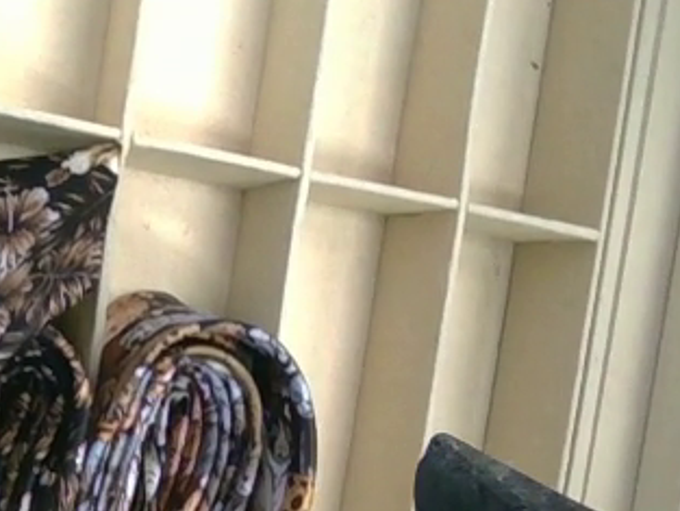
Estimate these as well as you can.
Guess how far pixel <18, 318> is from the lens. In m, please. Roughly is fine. around 0.23 metres
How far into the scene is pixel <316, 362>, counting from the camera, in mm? around 336 millimetres
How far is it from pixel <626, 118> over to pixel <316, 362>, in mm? around 133 millimetres
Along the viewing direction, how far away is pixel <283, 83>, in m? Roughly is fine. around 0.32 metres
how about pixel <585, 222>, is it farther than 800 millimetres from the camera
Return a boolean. false
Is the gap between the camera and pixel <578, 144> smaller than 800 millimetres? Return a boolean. true
